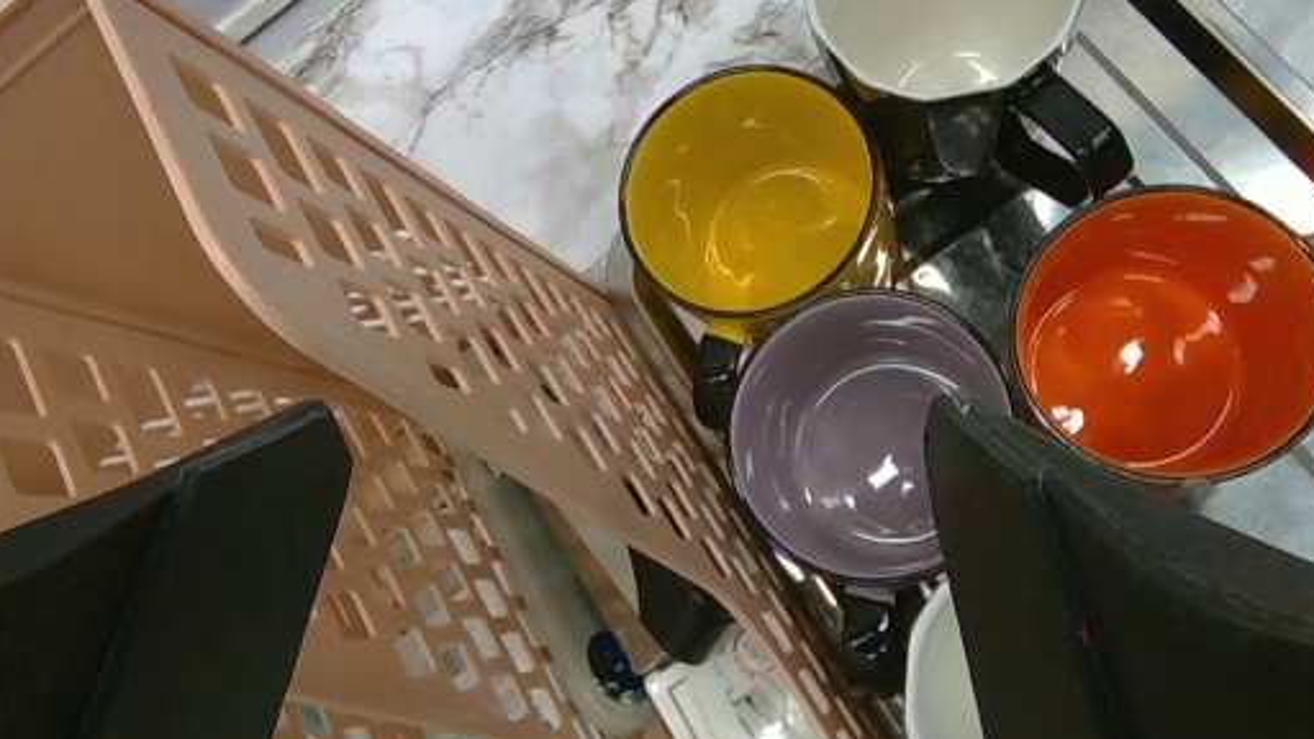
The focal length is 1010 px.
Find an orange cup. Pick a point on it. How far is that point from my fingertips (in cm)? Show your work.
Where the fingertips would meet: at (632, 421), depth ≈ 14.9 cm
Orange cup: at (1176, 332), depth ≈ 33.0 cm
Forward = object depth - fingertip depth = 33.0 - 14.9 = 18.1 cm
Right of the fingertips ≈ 17.1 cm
Down from the fingertips ≈ -0.6 cm
Total distance = √(forward² + right² + down²) = √(18.1² + 17.1² + (-0.6)²) = 24.9 cm
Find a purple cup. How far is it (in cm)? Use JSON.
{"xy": [835, 396], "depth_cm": 37.9}
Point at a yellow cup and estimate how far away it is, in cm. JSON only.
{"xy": [755, 203], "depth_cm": 41.0}
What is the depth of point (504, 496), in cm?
37.9
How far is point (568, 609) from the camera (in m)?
0.36
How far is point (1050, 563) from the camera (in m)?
0.10
